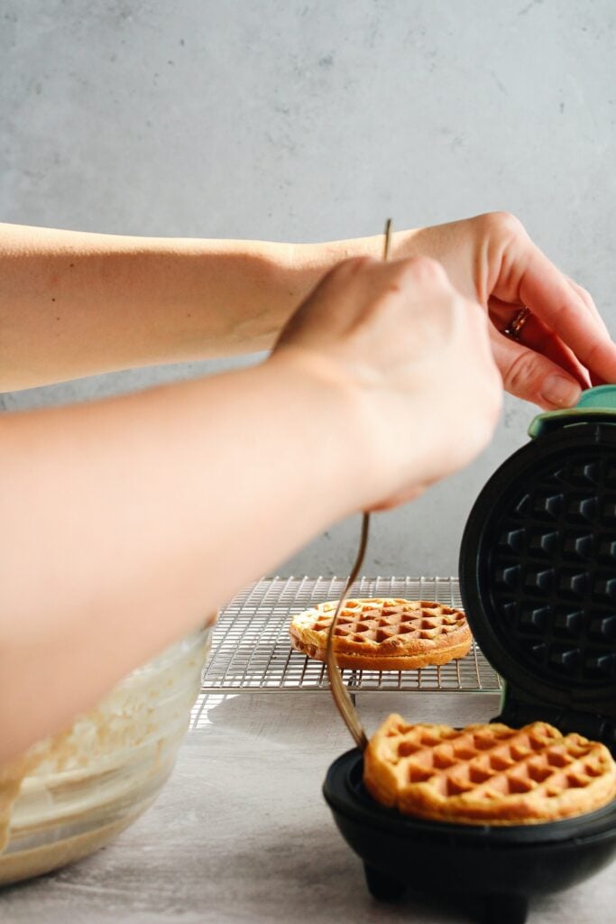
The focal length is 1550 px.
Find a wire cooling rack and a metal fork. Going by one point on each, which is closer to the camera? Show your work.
Wire cooling rack: at (290, 669), depth ≈ 80.4 cm
Metal fork: at (329, 651), depth ≈ 55.2 cm
Compare the depths: 55.2 < 80.4
Answer: metal fork
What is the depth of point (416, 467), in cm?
47.6
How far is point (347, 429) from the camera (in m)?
0.458
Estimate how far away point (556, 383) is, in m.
0.780
